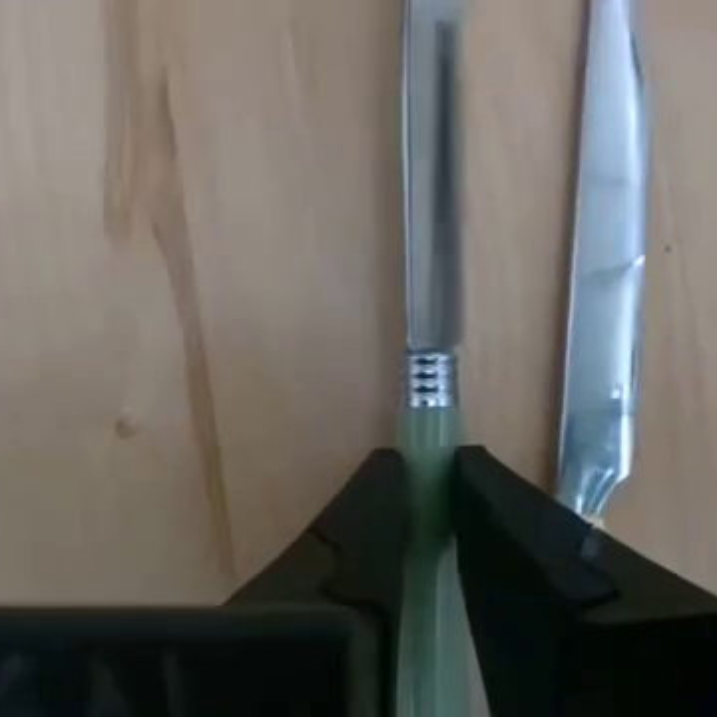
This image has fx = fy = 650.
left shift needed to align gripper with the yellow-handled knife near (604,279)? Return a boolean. false
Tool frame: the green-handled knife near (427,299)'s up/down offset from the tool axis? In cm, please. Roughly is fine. up by 3 cm
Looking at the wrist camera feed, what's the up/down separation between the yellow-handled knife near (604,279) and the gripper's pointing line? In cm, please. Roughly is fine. up by 3 cm
